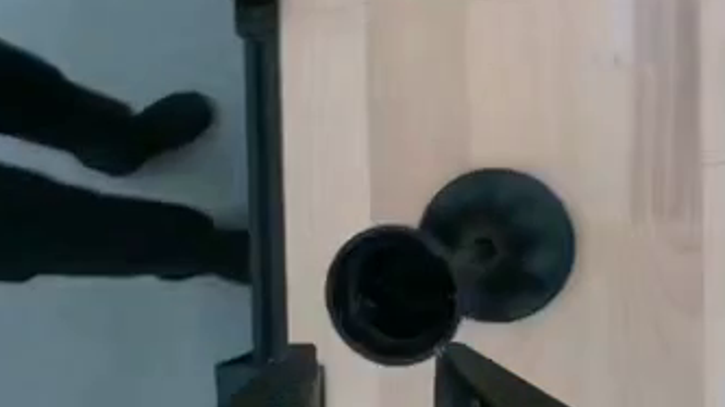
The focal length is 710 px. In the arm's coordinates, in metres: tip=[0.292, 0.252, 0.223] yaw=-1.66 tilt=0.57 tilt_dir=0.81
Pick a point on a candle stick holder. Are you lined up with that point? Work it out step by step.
Candle stick holder: at (443, 279)
Going straight down, the gripper lands at: (552, 286)
Offset right in the picture: about -0.004 m
Offset up in the picture: about 0.011 m
Picture right, in the arm's axes = (cos(yaw), sin(yaw)) = (cos(-1.66), sin(-1.66)) = (-0.089, -0.996)
Picture up, in the arm's axes = (-sin(yaw), cos(yaw)) = (0.996, -0.089)
Move = offset right * picture right + offset up * picture up = -0.004 * (-0.089, -0.996) + 0.011 * (0.996, -0.089) = (0.011, 0.003) m
New position = tip + move = (0.292, 0.252) + (0.011, 0.003) = (0.303, 0.255) m
Length of the move = sqrt(0.011^2 + 0.003^2) = 0.011 m
Lined up (within 0.02 m)? 0.011 < 0.02, so yes
